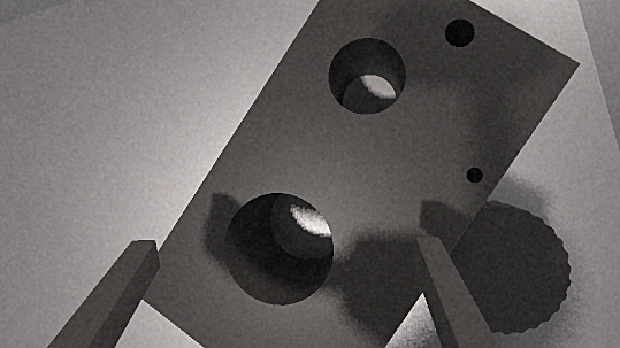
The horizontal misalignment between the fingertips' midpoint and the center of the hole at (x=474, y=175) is 0.064 meters.
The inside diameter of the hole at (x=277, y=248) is 0.043 meters.
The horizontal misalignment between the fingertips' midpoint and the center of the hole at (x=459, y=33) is 0.092 meters.
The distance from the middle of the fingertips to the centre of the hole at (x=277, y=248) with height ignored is 0.013 meters.
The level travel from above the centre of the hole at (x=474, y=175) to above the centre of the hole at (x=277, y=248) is 0.077 meters.
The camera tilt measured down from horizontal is 81°.
